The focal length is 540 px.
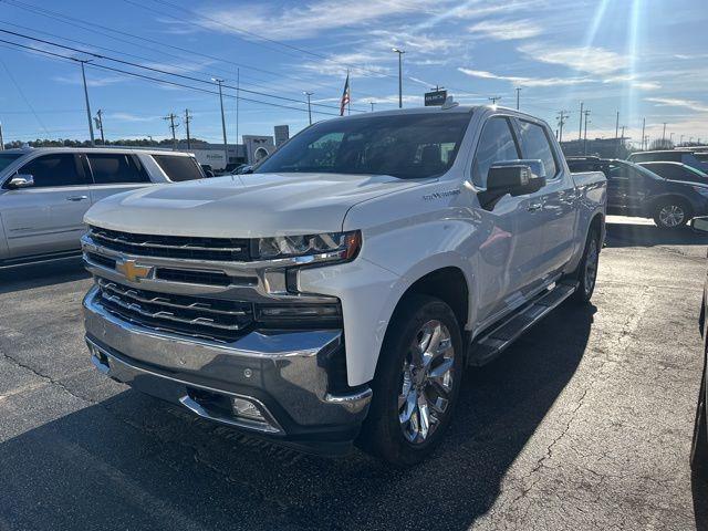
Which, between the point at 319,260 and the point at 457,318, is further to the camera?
the point at 457,318

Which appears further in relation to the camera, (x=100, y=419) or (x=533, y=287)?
(x=533, y=287)

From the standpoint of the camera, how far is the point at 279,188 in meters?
2.79

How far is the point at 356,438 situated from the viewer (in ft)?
8.74

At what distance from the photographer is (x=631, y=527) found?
2.40 m

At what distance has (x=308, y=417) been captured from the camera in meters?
2.32

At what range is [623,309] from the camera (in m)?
6.03

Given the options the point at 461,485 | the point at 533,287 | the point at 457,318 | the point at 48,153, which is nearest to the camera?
the point at 461,485

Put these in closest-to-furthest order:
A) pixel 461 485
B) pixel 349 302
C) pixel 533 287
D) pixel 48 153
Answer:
pixel 349 302 → pixel 461 485 → pixel 533 287 → pixel 48 153

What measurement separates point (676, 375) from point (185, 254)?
3756 millimetres

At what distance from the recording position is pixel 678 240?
11.6 meters

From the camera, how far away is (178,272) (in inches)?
98.9

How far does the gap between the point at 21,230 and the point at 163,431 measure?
5854mm

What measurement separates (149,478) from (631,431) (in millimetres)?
2792

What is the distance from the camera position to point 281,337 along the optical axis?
2.26 metres

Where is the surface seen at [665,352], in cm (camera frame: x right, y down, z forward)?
(269, 75, 462)

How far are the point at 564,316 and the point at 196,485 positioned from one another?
435 centimetres

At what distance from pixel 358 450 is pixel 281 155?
241 centimetres

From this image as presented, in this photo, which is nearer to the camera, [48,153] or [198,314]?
[198,314]

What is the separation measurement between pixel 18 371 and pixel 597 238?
6095 mm

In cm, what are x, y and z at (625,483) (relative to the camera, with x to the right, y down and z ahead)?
(138, 111, 272)

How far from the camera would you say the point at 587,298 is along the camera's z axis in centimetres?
622

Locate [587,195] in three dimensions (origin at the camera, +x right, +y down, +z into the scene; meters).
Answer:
(2.49, -0.75, 5.69)
